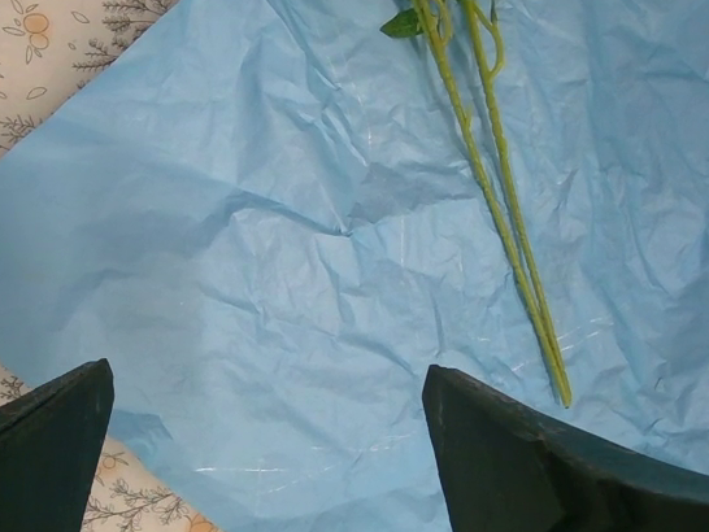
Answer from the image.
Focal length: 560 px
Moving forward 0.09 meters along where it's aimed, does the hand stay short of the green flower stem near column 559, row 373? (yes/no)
yes
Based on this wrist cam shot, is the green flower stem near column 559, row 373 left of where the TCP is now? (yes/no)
no
